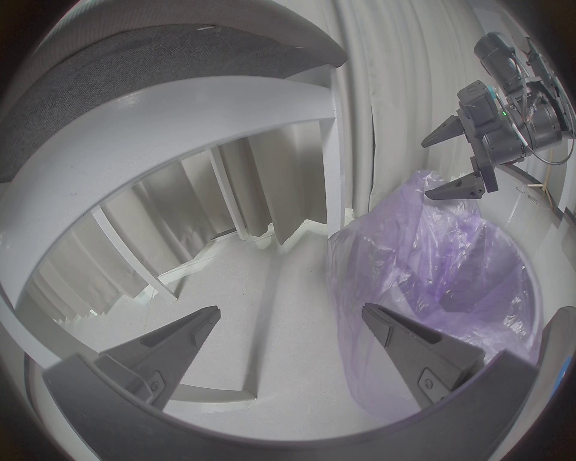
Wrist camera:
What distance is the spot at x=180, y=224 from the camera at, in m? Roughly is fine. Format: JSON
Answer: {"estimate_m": 0.45}
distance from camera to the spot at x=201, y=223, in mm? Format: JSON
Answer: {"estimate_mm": 526}
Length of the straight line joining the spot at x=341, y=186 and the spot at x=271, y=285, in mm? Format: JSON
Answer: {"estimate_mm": 311}
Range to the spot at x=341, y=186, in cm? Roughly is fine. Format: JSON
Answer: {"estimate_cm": 23}
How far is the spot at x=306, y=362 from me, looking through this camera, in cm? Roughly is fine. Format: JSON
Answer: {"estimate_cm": 25}
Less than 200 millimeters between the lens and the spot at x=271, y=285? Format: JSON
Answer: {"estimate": false}
